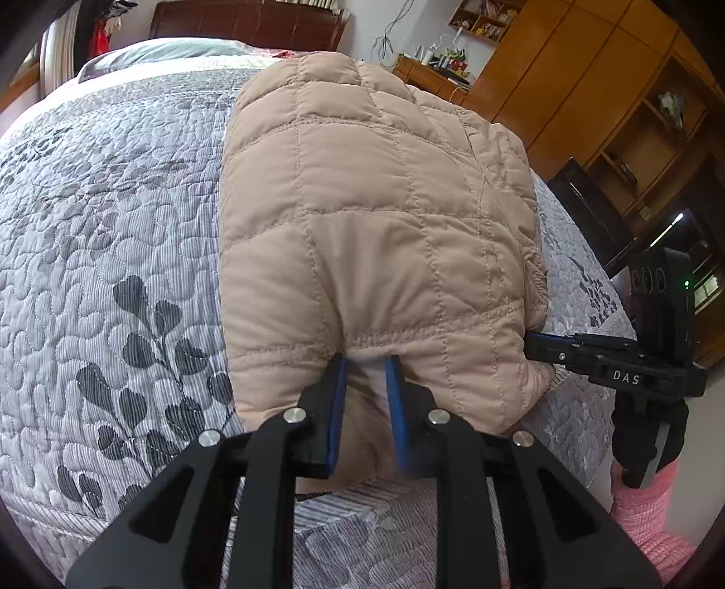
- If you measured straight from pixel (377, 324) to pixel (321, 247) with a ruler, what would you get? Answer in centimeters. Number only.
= 3.8
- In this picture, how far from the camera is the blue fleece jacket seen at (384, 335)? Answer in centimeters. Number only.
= Not found.
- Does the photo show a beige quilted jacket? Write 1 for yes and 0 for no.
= 1
